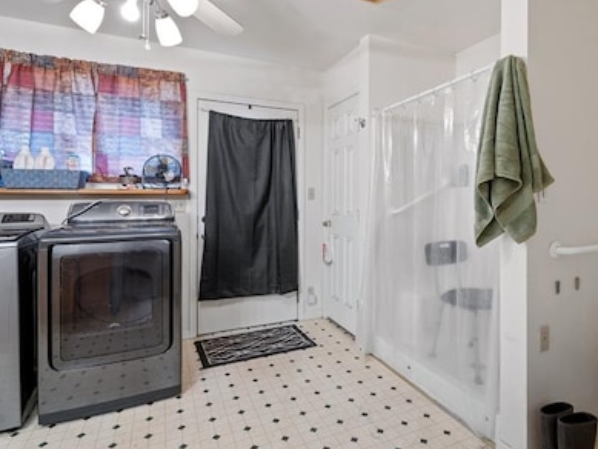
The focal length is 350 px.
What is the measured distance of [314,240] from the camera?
3484 millimetres

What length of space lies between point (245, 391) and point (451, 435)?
121 centimetres

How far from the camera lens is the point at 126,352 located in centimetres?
218

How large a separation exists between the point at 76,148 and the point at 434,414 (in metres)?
3.01

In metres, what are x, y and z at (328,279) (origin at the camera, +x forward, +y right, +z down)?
(3.50, 0.31, 0.52)

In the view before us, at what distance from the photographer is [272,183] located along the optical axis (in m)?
3.29

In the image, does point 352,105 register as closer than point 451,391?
No

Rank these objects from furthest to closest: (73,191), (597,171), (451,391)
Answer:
(73,191) > (451,391) > (597,171)

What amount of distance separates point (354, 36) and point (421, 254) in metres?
1.74

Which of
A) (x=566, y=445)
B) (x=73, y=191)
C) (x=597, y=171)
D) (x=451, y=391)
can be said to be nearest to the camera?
(x=566, y=445)

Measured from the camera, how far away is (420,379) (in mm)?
2223

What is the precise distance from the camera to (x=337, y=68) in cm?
320

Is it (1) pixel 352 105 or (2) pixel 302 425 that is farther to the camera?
(1) pixel 352 105

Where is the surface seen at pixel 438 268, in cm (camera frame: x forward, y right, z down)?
(208, 85, 26)

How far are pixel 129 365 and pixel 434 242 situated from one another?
6.31ft

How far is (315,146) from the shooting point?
344 centimetres

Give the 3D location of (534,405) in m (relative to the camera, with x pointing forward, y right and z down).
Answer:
(1.52, 1.04, 0.78)

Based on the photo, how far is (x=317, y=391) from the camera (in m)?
2.26

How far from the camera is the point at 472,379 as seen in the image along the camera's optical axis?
6.12 ft

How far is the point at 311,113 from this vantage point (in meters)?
3.41

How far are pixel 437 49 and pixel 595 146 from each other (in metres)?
1.63

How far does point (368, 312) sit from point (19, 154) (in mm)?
2706

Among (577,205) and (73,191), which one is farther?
(73,191)
